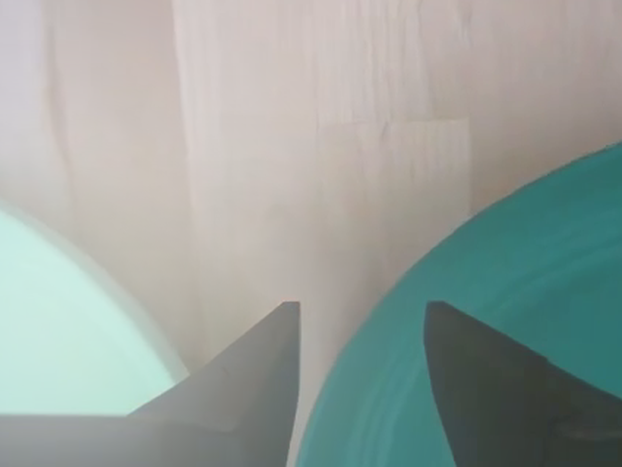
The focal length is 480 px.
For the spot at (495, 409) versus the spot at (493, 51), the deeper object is the spot at (493, 51).
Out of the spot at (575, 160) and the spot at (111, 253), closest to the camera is the spot at (575, 160).
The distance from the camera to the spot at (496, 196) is 14 centimetres.
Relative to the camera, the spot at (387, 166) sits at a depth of 15 centimetres.
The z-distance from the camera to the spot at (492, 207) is 14 centimetres.
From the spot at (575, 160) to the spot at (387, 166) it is 5 centimetres.
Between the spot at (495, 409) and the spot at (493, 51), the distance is 11 centimetres.
